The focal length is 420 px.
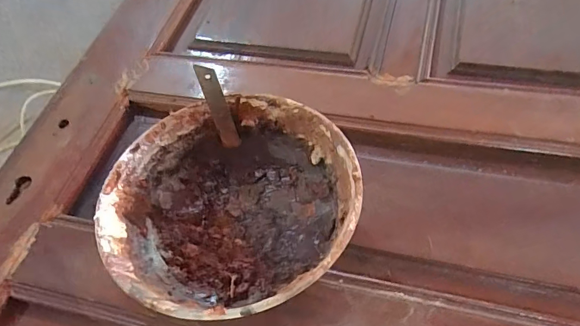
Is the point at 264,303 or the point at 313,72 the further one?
the point at 313,72

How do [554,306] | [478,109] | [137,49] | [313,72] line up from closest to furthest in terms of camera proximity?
[554,306], [478,109], [313,72], [137,49]

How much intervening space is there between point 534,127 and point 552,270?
147 mm

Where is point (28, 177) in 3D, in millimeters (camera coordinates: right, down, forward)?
(-291, 16, 470)

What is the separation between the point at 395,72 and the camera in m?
0.490

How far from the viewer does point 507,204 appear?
0.393 m

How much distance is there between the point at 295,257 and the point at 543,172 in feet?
0.832

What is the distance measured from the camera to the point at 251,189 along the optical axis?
15.75 inches

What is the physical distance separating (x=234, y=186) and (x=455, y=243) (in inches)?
8.27

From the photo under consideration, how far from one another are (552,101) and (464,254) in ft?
0.655

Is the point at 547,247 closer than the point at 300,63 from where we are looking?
Yes

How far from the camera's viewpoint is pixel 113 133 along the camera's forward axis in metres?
0.507

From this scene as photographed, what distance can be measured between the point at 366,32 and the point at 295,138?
218 mm

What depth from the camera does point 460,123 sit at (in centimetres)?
44.0

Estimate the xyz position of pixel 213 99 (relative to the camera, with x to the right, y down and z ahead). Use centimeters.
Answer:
(-7.2, -6.1, 40.3)

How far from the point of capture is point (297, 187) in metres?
0.396

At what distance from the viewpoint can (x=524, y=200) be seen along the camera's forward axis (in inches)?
15.49

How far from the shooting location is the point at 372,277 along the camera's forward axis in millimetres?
374

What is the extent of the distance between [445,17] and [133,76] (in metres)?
0.404

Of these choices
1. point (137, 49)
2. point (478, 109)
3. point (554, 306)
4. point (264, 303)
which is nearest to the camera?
point (264, 303)

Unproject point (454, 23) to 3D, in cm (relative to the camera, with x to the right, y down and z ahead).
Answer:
(20.9, -17.7, 53.8)

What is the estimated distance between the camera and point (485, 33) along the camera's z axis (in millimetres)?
517
